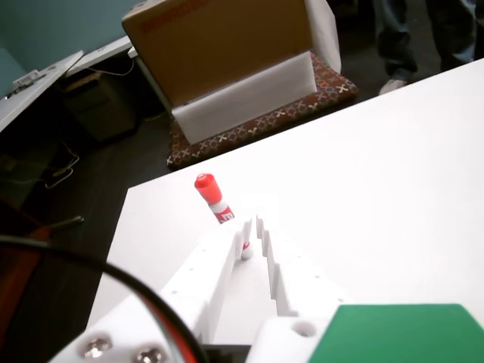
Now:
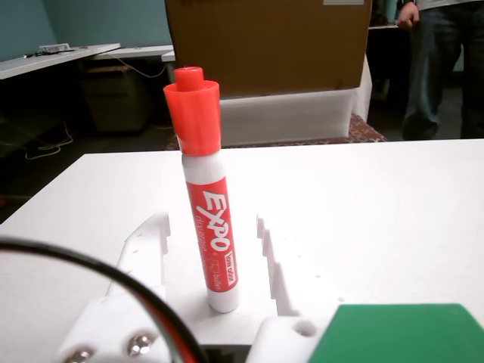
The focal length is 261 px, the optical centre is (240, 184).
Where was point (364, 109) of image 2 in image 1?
[333, 43]
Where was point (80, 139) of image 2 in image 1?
[85, 155]
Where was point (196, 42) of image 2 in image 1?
[166, 59]
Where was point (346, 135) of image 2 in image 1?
[315, 90]
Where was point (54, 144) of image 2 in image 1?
[64, 166]
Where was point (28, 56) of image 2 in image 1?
[8, 96]
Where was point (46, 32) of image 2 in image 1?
[12, 65]
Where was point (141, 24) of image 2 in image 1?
[94, 23]
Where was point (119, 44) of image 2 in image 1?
[82, 52]
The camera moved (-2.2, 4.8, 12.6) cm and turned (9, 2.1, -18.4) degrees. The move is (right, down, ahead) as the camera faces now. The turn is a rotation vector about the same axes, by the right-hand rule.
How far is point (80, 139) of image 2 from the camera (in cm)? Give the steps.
Same point in image 1: (85, 155)
Lens distortion: small
Without the rotation = (85, 155) rotated by (-9, -2.1, 18.4) degrees = (86, 146)
Parallax in y = 146 − 139 = 7 px, too small to triangulate
Estimated depth ≈ 232.8 cm
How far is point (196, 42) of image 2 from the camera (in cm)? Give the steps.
Same point in image 1: (166, 59)
Lens distortion: small
Without the rotation = (166, 59) rotated by (-9, -2.1, 18.4) degrees = (196, 88)
Parallax in y = 88 − 42 = 46 px
Pixels from centre = 88 − 184 = -96 px
Depth = (focal length × move down − pixels from centre × move ahead) ÷ parallax = (261 × 4.8 − (-96) × 12.6) ÷ 46 = (1252.8 − (-1209.6)) ÷ 46 = 2462.4 ÷ 46 = 53.5 cm
